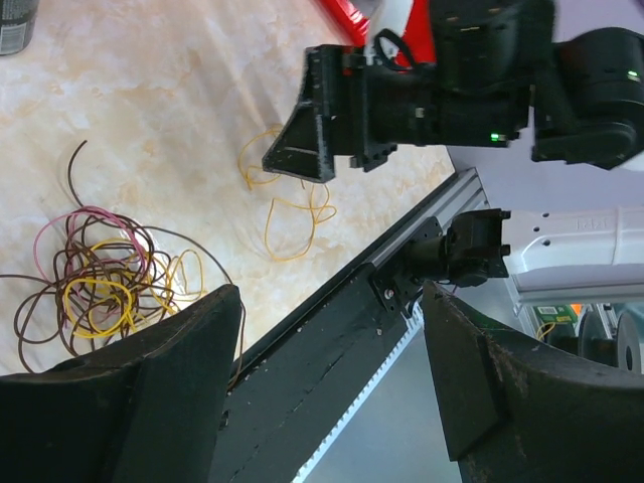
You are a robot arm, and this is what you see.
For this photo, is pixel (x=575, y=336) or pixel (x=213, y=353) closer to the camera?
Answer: Pixel (x=213, y=353)
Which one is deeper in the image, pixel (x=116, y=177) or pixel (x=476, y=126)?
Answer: Pixel (x=116, y=177)
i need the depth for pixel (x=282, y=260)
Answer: About 42.9 cm
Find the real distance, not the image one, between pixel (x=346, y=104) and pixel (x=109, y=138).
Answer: About 19.9 cm
